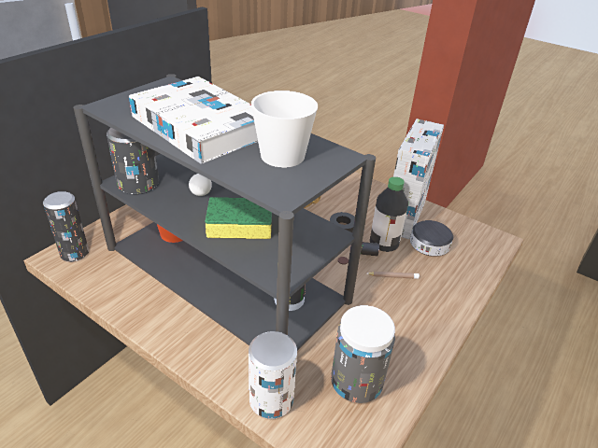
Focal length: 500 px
Question: What's the z-distance of the surface at (x=576, y=432) from the camera? (Unit: inches)
Answer: 57.3 in from the camera.

Question: What's the z-distance of the bottle @ (x=390, y=216) from the camera? (Unit: inches)
Answer: 38.8 in from the camera.

Question: What's the z-distance of the can @ (x=66, y=226) from the camera? (Unit: inches)
Answer: 36.0 in from the camera.

Question: What's the z-distance of the cup @ (x=283, y=133) from the camera? (Unit: inches)
Answer: 25.9 in from the camera.

Question: What's the z-distance of the jar @ (x=363, y=354) from the camera? (Unit: inches)
Answer: 27.0 in from the camera.

